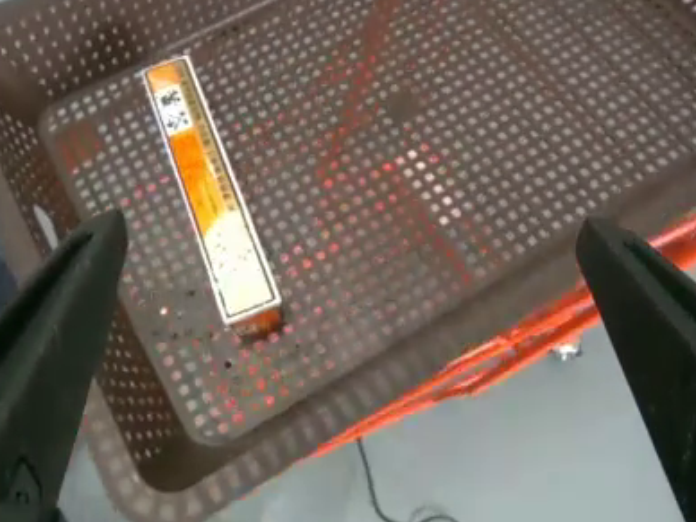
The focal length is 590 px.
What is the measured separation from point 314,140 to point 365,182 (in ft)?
0.165

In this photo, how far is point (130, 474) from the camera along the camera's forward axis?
295 mm

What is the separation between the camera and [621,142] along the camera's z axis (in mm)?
443

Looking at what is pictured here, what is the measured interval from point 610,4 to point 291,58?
10.42 inches

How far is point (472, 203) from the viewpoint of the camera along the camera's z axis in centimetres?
42.2

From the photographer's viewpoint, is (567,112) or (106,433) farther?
(567,112)

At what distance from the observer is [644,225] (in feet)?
1.193

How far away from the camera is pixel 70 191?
0.414m

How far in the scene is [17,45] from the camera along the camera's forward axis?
0.395 meters

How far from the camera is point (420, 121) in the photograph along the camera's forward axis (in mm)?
444

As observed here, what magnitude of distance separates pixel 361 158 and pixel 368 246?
0.225 feet

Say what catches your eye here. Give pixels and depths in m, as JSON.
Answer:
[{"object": "basket", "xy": [497, 88], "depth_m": 0.454}]

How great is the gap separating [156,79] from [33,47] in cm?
10.1

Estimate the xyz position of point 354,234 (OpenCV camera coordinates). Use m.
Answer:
(0.004, -0.019, 0.410)

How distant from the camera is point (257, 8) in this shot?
0.472m

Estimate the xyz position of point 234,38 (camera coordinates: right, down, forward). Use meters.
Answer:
(-0.092, -0.179, 0.463)

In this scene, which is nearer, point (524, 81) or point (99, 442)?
point (99, 442)
